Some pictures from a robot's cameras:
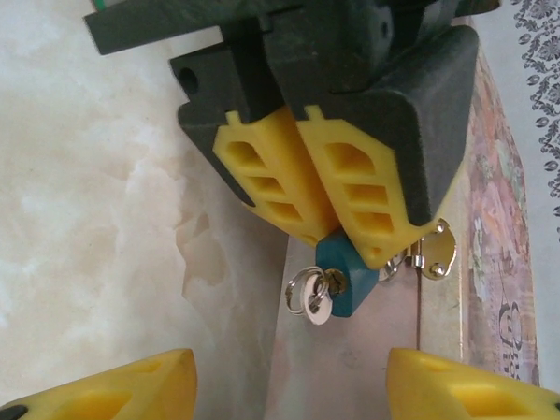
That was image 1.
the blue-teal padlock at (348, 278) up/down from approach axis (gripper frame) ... Up: 11 millimeters.
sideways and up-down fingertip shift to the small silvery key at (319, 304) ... Right: 8 millimeters, up: 6 millimeters.
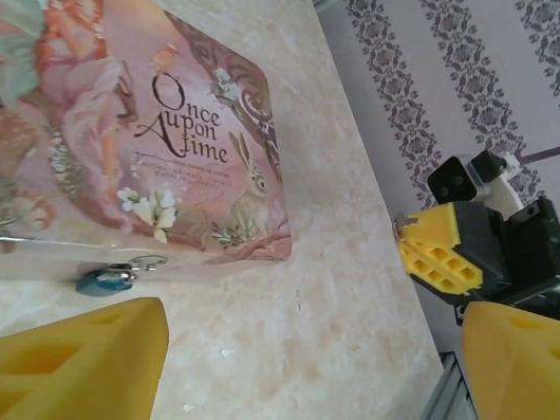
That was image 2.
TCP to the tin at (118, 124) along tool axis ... 151 millimeters.
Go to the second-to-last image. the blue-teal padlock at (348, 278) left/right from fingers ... Right: 17 millimeters.
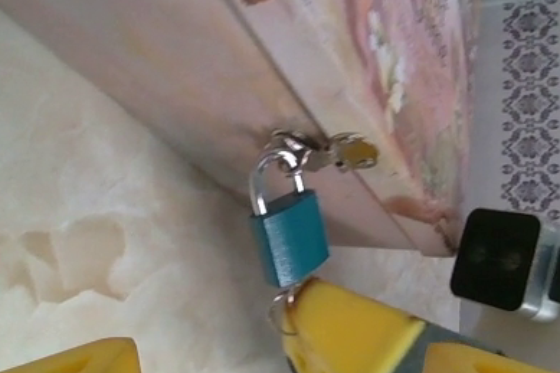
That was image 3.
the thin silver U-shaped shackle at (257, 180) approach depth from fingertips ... 91 millimeters.
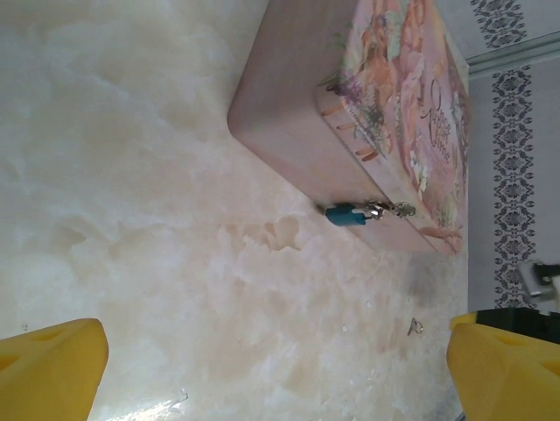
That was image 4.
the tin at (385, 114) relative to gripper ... Right: 66 millimeters, up: 34 millimeters, forward: 145 millimeters.
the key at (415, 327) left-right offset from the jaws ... Right: 189 millimeters.
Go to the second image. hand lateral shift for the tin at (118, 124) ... Left: 111 millimeters.
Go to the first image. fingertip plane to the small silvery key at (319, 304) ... 19 millimeters.
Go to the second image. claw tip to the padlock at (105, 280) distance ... 190 millimeters.
